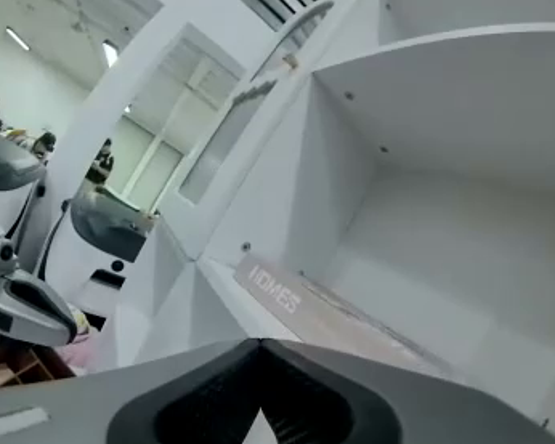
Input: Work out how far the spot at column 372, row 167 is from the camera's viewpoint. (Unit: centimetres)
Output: About 46.0 centimetres.
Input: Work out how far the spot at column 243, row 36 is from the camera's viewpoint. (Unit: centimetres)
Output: About 159.2 centimetres.
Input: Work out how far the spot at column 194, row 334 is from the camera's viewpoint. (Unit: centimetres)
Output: About 32.9 centimetres.
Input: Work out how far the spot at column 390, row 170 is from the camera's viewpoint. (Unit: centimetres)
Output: About 45.4 centimetres.
